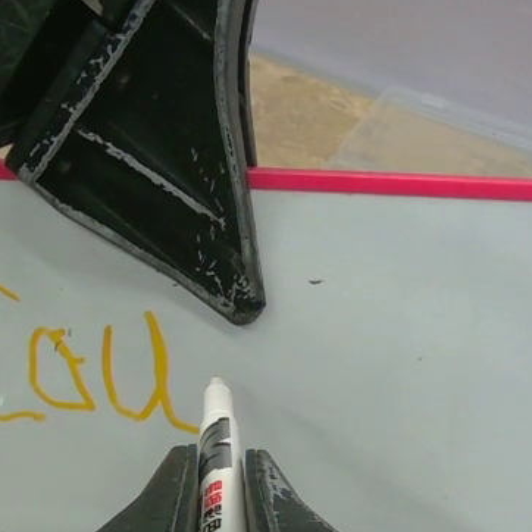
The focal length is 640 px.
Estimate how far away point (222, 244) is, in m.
0.194
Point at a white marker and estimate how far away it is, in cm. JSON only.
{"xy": [224, 482], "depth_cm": 12.8}
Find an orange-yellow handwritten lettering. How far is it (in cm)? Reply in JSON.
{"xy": [41, 332], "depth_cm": 22.2}
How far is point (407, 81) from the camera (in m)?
0.591
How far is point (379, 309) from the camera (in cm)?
20.8
